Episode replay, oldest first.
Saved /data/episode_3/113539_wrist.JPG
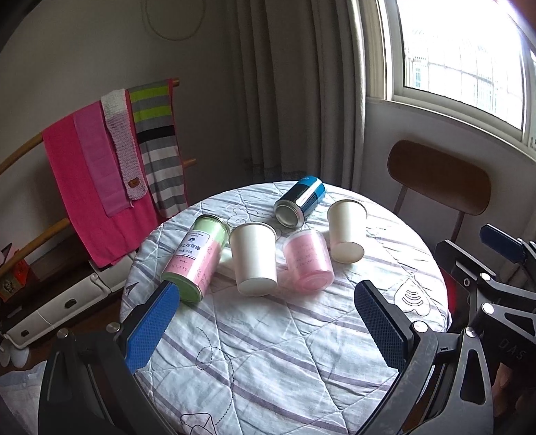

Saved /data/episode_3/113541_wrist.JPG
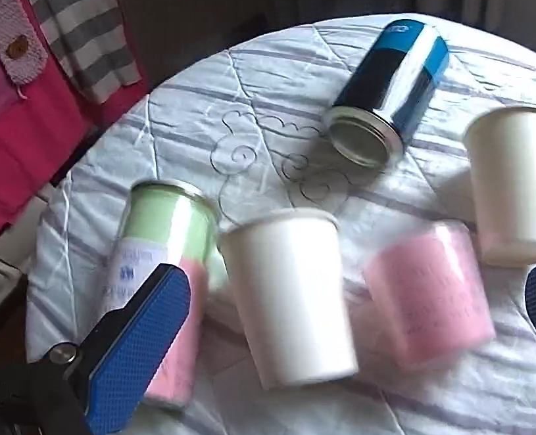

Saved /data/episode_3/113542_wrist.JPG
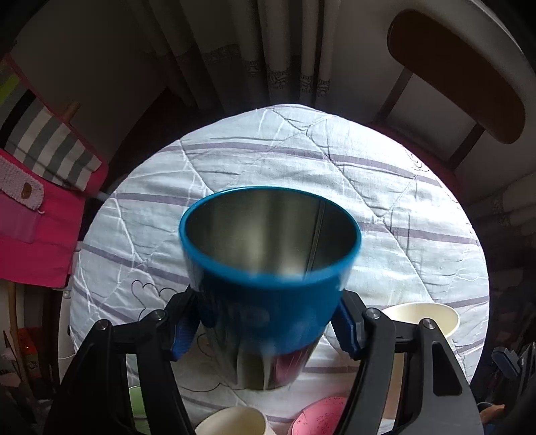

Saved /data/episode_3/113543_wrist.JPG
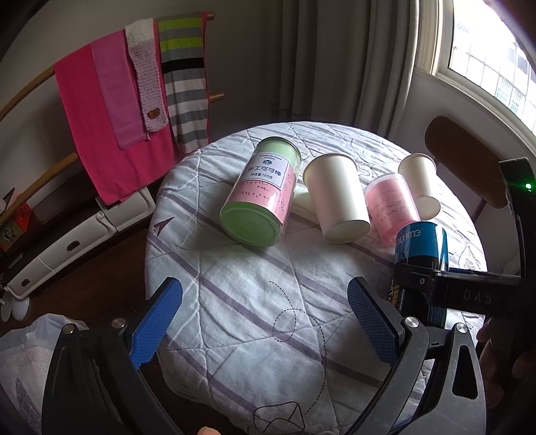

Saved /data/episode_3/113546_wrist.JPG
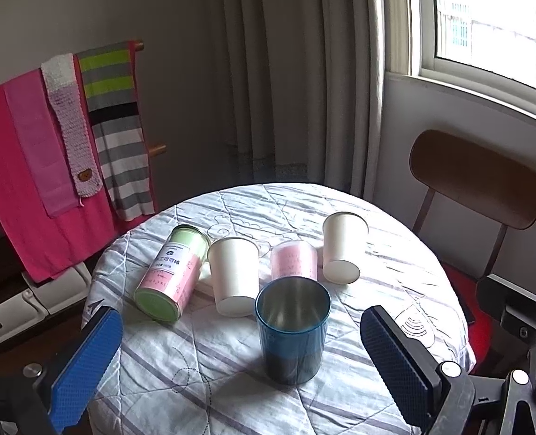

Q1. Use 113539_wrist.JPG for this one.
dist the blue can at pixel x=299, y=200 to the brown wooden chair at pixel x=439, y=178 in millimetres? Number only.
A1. 605

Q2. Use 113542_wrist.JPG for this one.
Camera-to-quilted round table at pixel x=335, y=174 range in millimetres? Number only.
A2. 173

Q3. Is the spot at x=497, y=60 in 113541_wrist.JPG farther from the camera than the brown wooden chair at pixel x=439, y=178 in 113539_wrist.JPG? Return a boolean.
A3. false

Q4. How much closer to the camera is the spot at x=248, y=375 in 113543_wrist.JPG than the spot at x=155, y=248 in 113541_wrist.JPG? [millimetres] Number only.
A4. 94

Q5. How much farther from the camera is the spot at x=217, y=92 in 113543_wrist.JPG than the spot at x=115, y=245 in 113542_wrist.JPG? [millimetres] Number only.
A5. 703

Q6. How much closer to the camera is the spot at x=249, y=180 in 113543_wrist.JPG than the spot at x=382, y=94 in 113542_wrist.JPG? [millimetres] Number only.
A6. 275

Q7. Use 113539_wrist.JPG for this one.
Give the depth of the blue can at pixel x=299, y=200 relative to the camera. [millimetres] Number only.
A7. 367

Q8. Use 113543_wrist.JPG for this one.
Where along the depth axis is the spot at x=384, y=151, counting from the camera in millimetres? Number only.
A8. 363

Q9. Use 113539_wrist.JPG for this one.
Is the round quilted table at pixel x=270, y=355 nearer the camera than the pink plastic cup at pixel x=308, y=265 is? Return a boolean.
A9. true

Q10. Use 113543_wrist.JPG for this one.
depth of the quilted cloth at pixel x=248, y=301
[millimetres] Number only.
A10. 179

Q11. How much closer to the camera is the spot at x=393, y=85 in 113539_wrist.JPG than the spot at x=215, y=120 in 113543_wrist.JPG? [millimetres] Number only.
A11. 476

